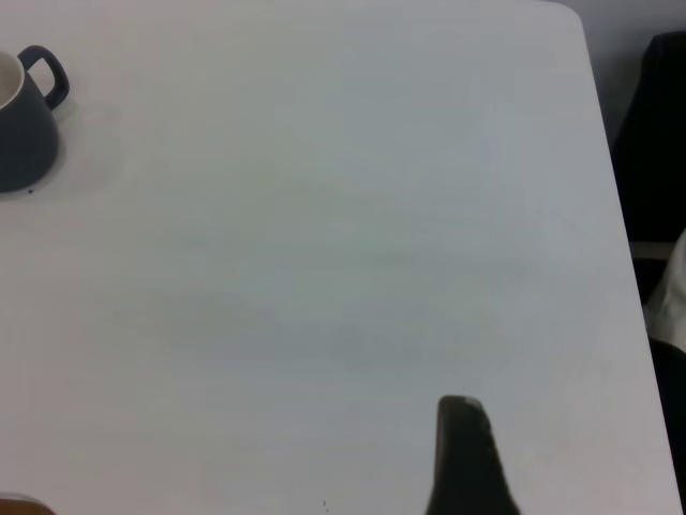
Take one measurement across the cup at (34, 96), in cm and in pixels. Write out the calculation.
Real span ≈ 10.9 cm
Opposite edges: (34, 46), (34, 181)
Span in the image = 181 - 46 = 135 px
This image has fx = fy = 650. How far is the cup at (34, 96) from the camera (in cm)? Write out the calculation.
Depth = focal length · real span / span in the image = 650 · 10.9 / 135 = 52.5 cm
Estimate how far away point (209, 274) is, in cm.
52.1
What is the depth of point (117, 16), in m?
0.66
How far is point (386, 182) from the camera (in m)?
0.58
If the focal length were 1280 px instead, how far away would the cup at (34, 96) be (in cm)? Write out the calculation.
Depth = focal length · real span / span in the image = 1280 · 10.9 / 135 = 103.3 cm
